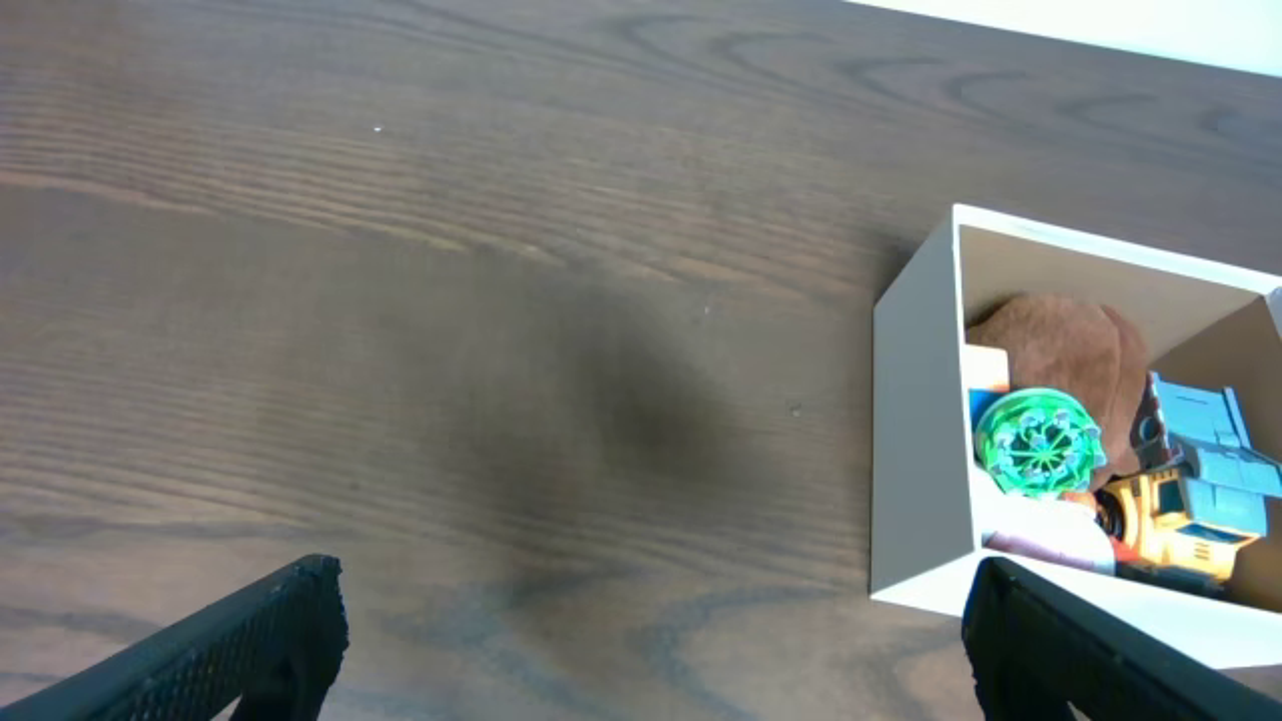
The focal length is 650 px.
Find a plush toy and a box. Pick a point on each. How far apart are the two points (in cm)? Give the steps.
Plush toy: at (1074, 347), depth ≈ 32.7 cm
Box: at (1204, 307), depth ≈ 36.2 cm
Offset across the image ≈ 10.1 cm
Depth offset = 36.2 - 32.7 = 3.5 cm
Distance = √(offset across the image² + depth offset²) = √(10.1² + 3.5²) = 10.7 cm
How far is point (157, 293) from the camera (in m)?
0.370
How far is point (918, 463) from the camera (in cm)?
31.6
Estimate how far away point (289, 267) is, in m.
0.389
